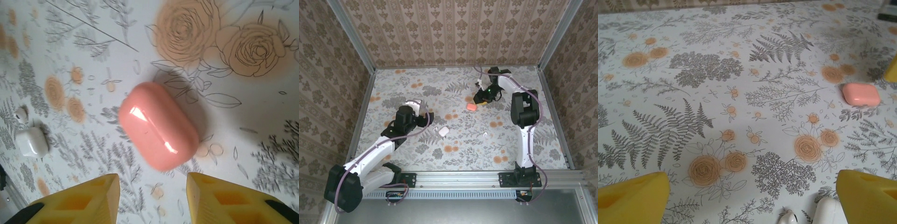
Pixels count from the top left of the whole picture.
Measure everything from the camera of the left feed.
(1) Approach-axis distance from fingertips to the earbud located at (21, 114), please. Answer in mm. No need to be exact. Don't use digits.
Solution: one hundred seventy-one millimetres
(2) Determine whether the case located at (32, 141) is within 100 millimetres of the end-effector fingertips. Yes or no?
Solution: no
(3) Must the jaws be moved left so they line up with the earbud located at (21, 114)? Yes or no?
Solution: yes
